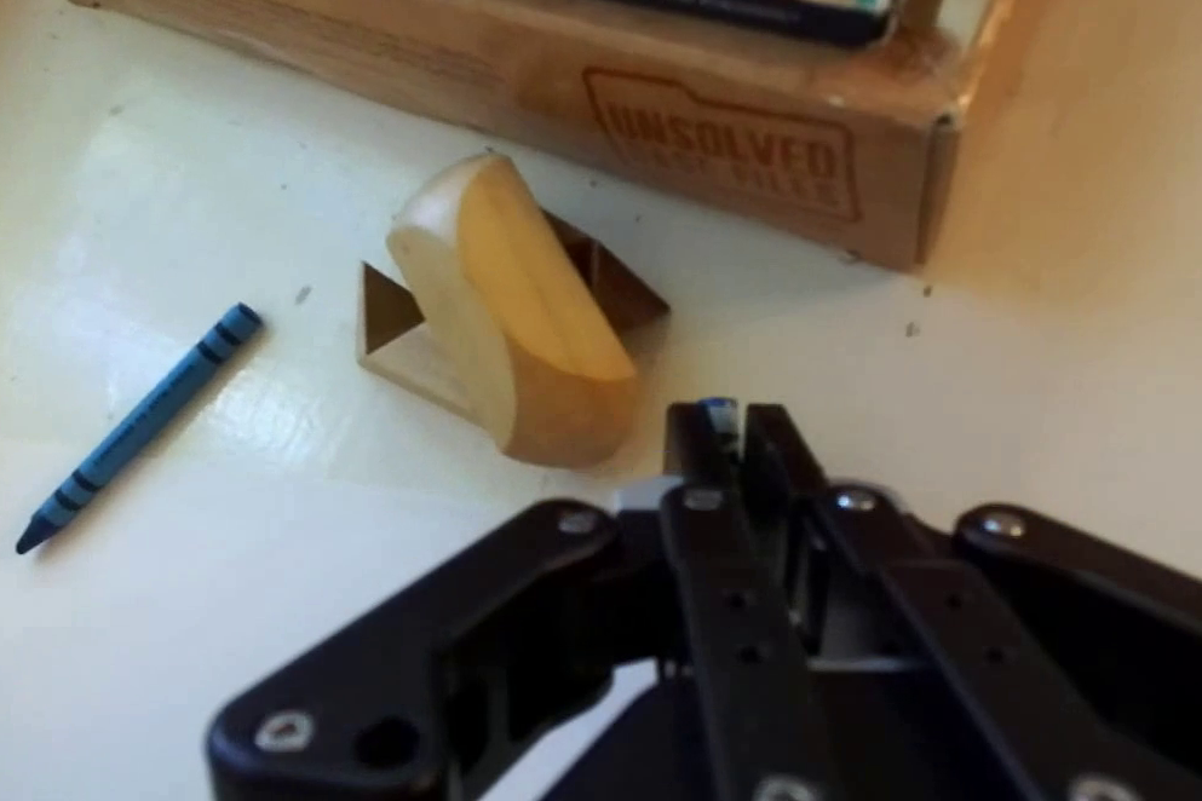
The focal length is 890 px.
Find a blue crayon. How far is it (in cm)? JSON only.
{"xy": [154, 411], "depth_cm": 22.9}
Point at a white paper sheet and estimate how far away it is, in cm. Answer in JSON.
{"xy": [90, 641], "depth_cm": 21.9}
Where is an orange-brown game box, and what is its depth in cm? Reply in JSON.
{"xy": [783, 127], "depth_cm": 16.1}
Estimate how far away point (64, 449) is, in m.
0.24
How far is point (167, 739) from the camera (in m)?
0.20
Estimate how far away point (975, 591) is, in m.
0.10
